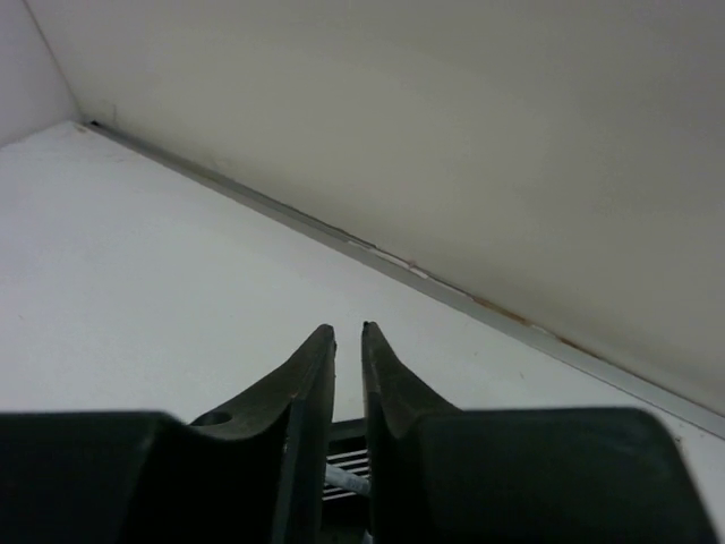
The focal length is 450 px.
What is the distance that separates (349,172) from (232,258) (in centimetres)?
17.0

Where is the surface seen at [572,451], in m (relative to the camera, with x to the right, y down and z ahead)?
(0.015, 0.012, 0.031)

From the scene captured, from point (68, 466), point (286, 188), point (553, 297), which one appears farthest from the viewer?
point (286, 188)

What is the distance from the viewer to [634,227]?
13.62 inches

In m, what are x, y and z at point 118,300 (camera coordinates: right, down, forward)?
(-0.267, 0.028, 0.482)

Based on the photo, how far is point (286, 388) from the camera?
0.297ft

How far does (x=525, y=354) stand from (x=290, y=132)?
13.81 inches

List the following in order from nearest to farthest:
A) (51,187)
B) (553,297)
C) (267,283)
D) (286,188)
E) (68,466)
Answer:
(68,466), (553,297), (267,283), (286,188), (51,187)

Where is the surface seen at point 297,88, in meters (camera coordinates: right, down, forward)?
(-0.071, -0.196, 0.470)

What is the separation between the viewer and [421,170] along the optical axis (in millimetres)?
437

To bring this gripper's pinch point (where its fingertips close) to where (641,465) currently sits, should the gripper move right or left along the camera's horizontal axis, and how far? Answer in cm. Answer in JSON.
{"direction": "right", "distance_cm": 2.4}

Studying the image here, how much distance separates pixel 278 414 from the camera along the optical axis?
76 mm

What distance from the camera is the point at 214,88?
1.803ft

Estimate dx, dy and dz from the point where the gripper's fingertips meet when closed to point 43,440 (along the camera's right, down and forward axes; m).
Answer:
(-0.018, -0.007, -0.117)

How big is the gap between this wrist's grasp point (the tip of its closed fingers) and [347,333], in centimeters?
30.0

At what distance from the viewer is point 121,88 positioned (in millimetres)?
679

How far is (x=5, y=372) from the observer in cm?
42.0

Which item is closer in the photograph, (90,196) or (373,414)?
(373,414)

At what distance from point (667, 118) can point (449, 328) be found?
25.0 cm

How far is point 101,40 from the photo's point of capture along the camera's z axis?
2.078 feet

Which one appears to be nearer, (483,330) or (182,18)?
(483,330)

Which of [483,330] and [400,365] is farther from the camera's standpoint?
[483,330]

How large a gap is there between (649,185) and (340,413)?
300 millimetres

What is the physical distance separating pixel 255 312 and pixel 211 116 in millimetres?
290

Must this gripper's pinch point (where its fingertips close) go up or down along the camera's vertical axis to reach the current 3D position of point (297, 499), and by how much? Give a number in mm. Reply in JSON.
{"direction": "down", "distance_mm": 18}

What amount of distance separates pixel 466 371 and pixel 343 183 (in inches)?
9.78

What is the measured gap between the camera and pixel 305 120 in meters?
0.492
